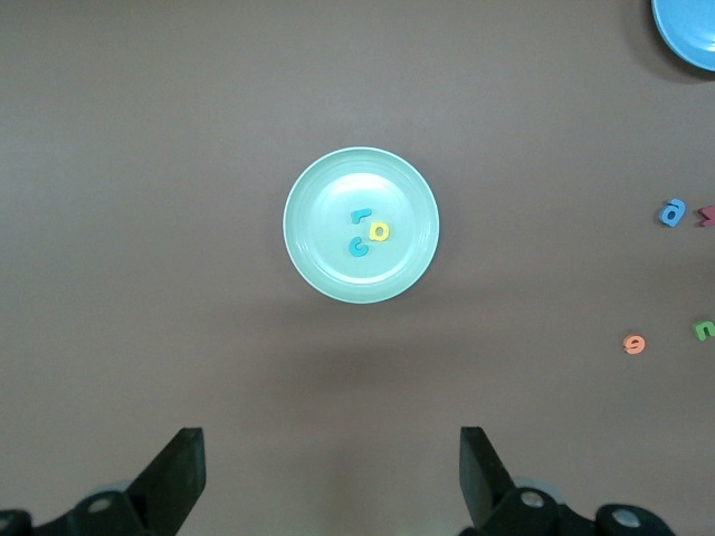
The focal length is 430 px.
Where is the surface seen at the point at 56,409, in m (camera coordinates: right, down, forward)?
(-0.448, 0.201, 0.631)

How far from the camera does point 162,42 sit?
1.772 ft

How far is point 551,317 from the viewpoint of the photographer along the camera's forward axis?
58.7 centimetres

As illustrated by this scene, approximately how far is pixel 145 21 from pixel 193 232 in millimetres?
268

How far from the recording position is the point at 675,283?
573 millimetres

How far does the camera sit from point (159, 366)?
2.016 ft

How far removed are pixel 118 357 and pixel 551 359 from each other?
0.609 meters

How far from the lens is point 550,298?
1.909ft

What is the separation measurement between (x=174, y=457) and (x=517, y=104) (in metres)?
0.553

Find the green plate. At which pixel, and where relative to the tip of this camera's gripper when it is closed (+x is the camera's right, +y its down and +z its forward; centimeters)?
(323, 261), offset (-3.9, -7.7, 40.8)

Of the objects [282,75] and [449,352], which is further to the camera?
[449,352]

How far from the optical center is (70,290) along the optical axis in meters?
0.599

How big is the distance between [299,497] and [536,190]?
553 millimetres

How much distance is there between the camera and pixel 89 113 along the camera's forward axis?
0.557m

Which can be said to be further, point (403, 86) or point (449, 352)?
point (449, 352)

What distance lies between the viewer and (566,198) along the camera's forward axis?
559 mm

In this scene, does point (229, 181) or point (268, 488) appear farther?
point (268, 488)

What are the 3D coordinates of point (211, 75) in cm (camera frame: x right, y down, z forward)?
(-18.9, -25.0, 54.5)
